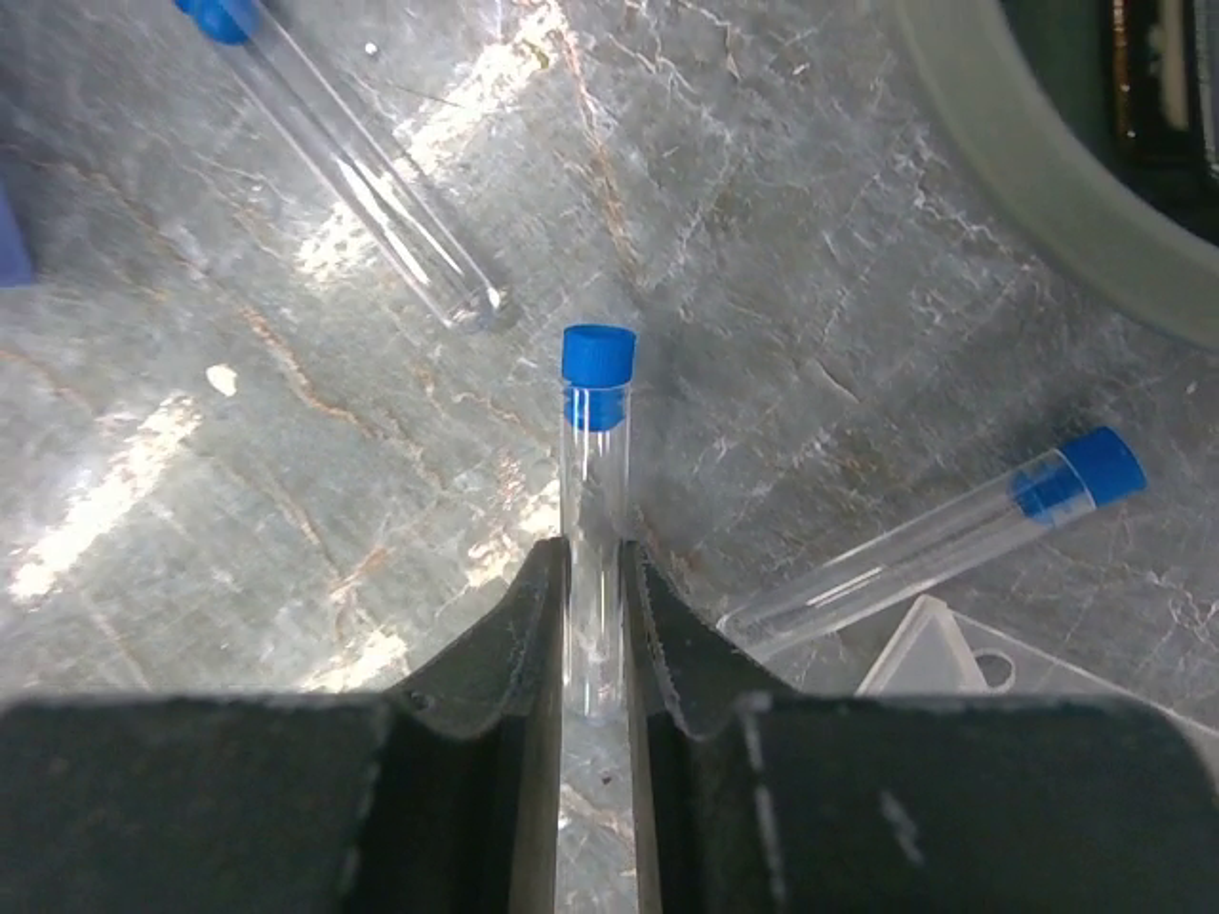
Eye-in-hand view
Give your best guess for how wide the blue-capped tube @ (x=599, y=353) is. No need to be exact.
14 millimetres

